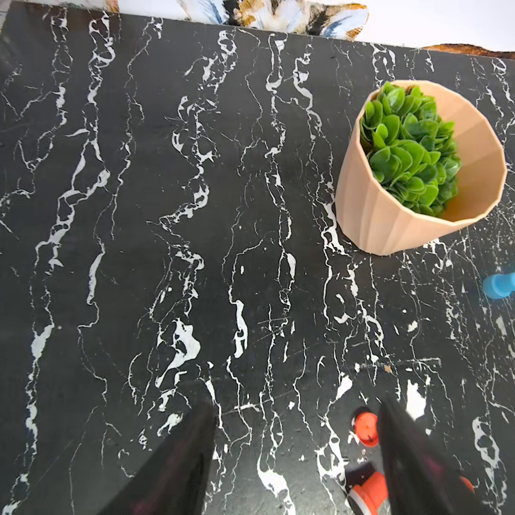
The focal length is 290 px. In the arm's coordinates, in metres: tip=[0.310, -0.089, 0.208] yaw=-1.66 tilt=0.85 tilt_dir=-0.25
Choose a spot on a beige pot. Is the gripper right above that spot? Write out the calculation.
Beige pot: pixel (384, 228)
Where the gripper would land: (263, 386)
Error right in the picture ≈ 0.095 m
Error up in the picture ≈ 0.121 m
Picture right, in the arm's axes = (cos(yaw), sin(yaw)) = (cos(-1.66), sin(-1.66)) = (-0.089, -0.996)
Picture up, in the arm's axes = (-sin(yaw), cos(yaw)) = (0.996, -0.089)
Move = error right · picture right + error up · picture up = 0.095 · (-0.089, -0.996) + 0.121 · (0.996, -0.089) = (0.112, -0.105) m
Goal = tip + move = (0.310, -0.089) + (0.112, -0.105) = (0.422, -0.194) m
Length of the move = √(0.112² + (-0.105)²) = 0.154 m
Lined up (within 0.02 m)? 0.154 ≥ 0.02, so no
